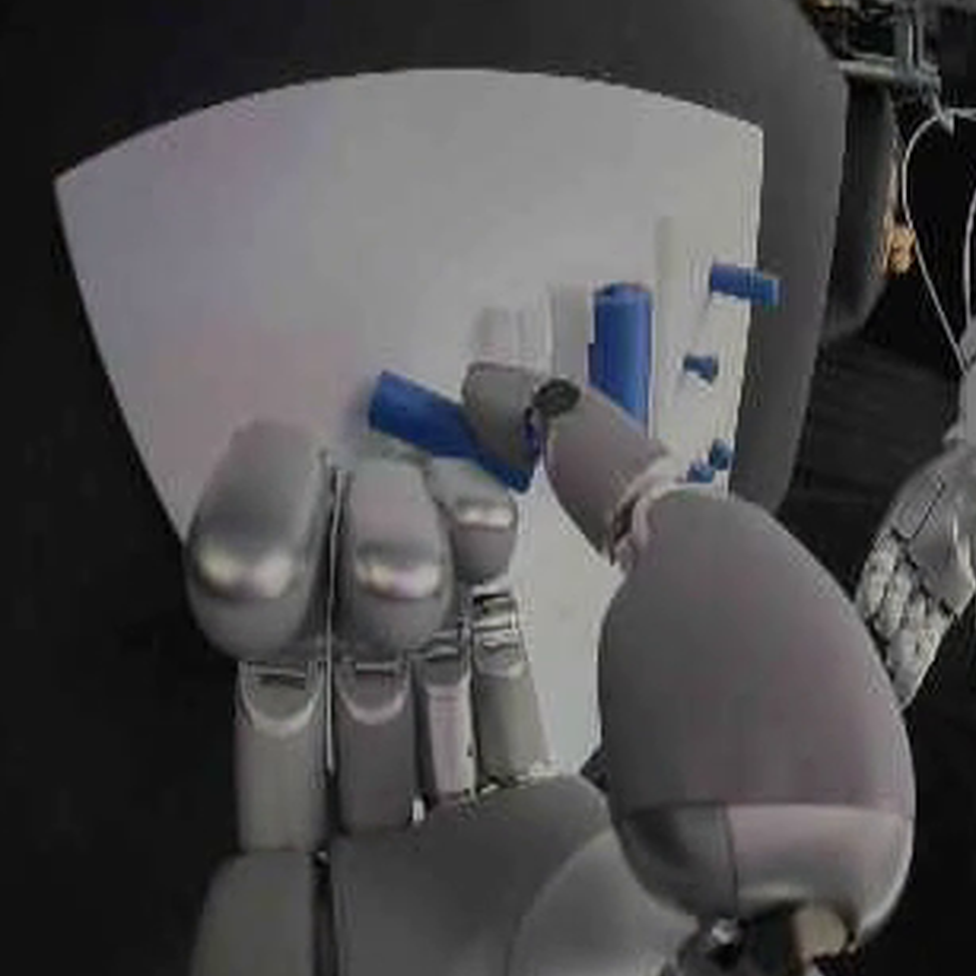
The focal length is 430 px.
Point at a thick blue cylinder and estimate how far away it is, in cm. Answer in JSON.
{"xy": [621, 313], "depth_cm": 15.4}
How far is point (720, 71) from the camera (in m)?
0.195
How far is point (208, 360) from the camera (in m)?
0.084
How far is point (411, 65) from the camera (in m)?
0.092
